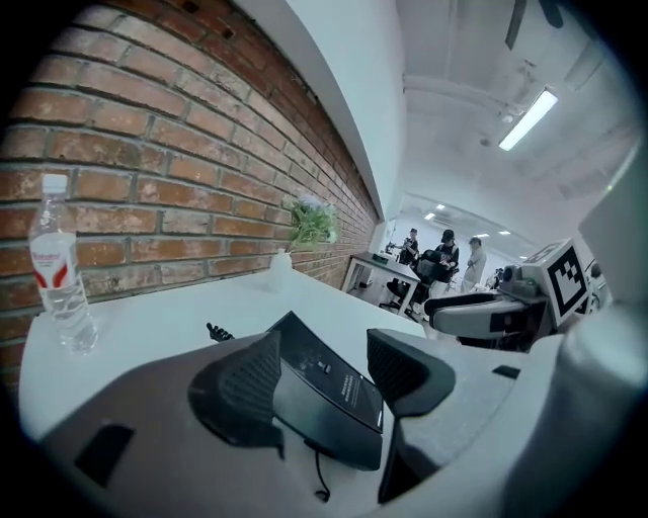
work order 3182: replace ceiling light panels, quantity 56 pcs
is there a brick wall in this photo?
yes, a brick wall runs along the left side.
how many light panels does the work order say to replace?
the work order says to replace 56 pcs.
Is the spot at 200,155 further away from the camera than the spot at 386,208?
no
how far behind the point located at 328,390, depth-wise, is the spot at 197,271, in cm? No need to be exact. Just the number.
19
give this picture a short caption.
robot gripper over a white table in a busy workspace
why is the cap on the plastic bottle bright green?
it isn't green, the cap is white.
